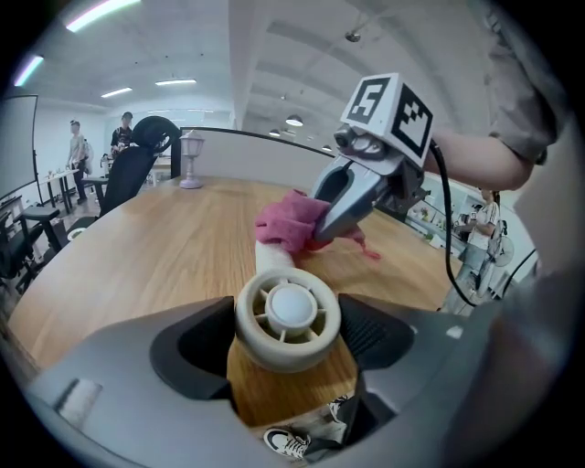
1. the depth at the point at (175, 199) (centimetres)? Reply in plain English.
From the lens, the point at (175, 199) is about 29.0 centimeters away.
2. Answer this for the image: the cloth at (291, 221) closer to the camera than the point at (239, 142)?
Yep.
3. Is the point at (169, 302) farther from the camera than the point at (228, 232), or is it the other way around? Reply in plain English.
Measured from the camera, the farther of the point at (169, 302) and the point at (228, 232) is the point at (228, 232).
4. Checking: how far is the point at (358, 200) from my camera right now (centimetres)? Reply in plain English.
The camera sees the point at (358, 200) at a depth of 12.8 centimeters.
5. 10 centimeters — is the point at (372, 288) closer than that to the camera?
Nope.
6. What is the distance between the camera and the point at (297, 122) (centimetres)? Reply in plain English.
The point at (297, 122) has a depth from the camera of 321.9 centimeters.
7. Estimate how far the cloth at (291, 221) lies from the point at (175, 199) in the physical scene. Answer in centimetres. Reply in plain English.
The cloth at (291, 221) lies at a distance from the point at (175, 199) of about 33.4 centimeters.
8. What's the spatial distance between the point at (297, 122) and the point at (228, 232) (centimetres)? Reply in plain English.
The vector from the point at (297, 122) to the point at (228, 232) has a length of 430.4 centimeters.
